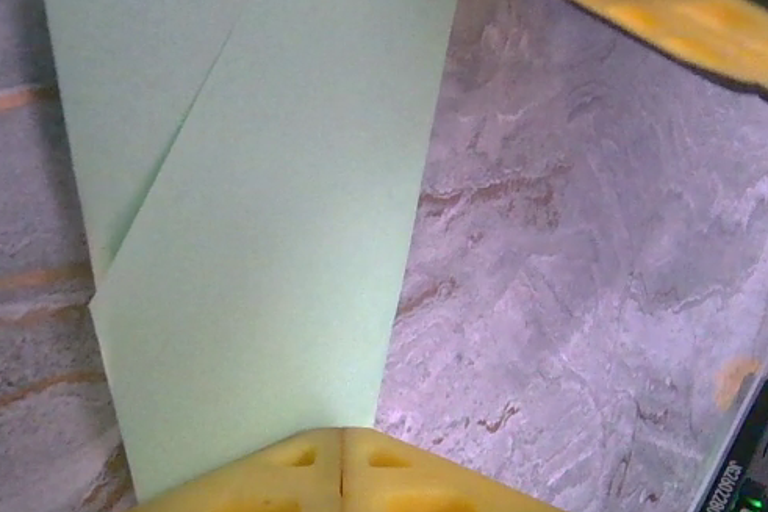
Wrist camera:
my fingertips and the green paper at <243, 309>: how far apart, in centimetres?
3.2 centimetres
